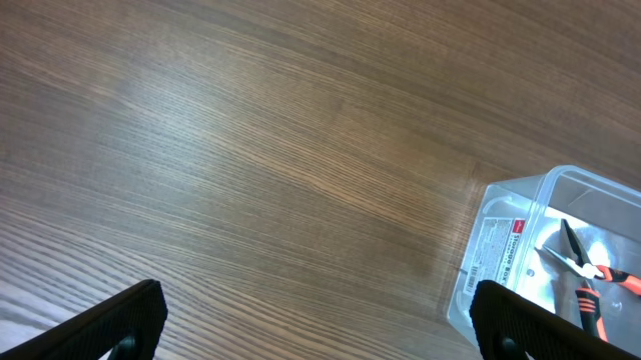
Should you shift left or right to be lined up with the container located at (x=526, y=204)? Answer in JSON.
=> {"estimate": "right"}
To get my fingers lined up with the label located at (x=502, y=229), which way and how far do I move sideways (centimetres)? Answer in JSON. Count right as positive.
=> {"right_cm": 17}
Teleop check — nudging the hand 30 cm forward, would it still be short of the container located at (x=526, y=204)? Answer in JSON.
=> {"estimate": false}
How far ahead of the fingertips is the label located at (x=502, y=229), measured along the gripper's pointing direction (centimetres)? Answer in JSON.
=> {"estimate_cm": 18}
